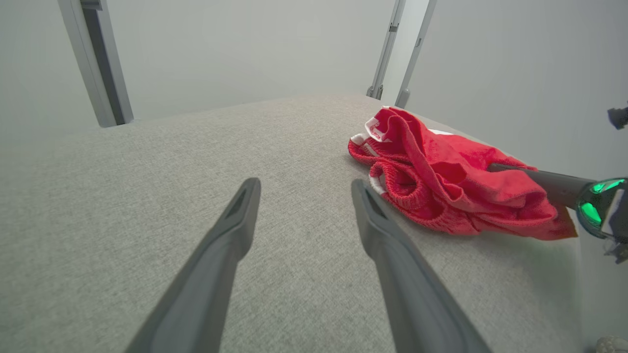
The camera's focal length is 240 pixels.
The depth of the spot at (103, 182) is 19.8 cm.
The spot at (45, 165) appears at a camera distance of 21.1 cm.
The spot at (156, 117) has a depth from the camera of 60.1 cm.
The photo places the spot at (173, 47) at a depth of 54.8 cm.
Relative to the camera, the spot at (457, 169) sits at a depth of 18.6 cm.
The nearer to the camera, of the spot at (99, 197) and the spot at (477, 110), is the spot at (99, 197).
